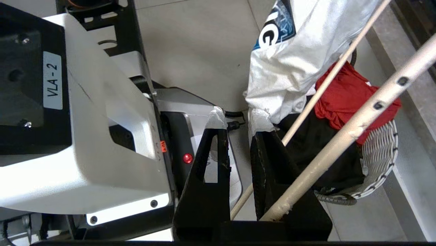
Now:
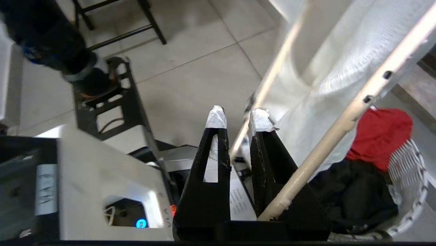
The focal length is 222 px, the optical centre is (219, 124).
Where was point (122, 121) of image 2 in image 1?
[114, 44]
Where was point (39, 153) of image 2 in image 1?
[40, 38]
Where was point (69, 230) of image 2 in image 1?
[76, 134]
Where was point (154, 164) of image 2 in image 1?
[149, 97]
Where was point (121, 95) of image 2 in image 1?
[116, 14]
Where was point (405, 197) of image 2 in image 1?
[371, 171]
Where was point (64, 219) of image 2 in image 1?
[71, 120]
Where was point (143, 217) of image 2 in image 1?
[130, 147]
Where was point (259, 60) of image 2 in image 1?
[263, 15]
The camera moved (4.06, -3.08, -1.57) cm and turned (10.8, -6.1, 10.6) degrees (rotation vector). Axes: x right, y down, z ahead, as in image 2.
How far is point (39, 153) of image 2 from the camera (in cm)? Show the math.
Same point in image 1: (40, 38)
Lens distortion: small
Without the rotation = (40, 38) rotated by (-10.8, 6.1, -10.6) degrees = (74, 116)
Parallax in y = 116 - 153 = -37 px
Pixels from centre = 116 - 124 = -8 px
Depth = (focal length * move down - pixels from centre * move ahead) / parallax = (222 * (-3.08) - (-8) * (-1.57)) / (-37) = (-683.76 - 12.56) / (-37) = -696.32 / (-37) = 18.8 cm
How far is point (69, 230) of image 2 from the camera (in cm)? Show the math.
Same point in image 1: (76, 134)
Lens distortion: small
Without the rotation = (76, 134) rotated by (-10.8, 6.1, -10.6) degrees = (111, 198)
Parallax in x = 111 - 69 = 42 px
Pixels from centre = 111 - 219 = -108 px
Depth = (focal length * move right - pixels from centre * move ahead) / parallax = (222 * 4.06 - (-108) * (-1.57)) / 42 = (901.32 - 169.56) / 42 = 731.76 / 42 = 17.4 cm
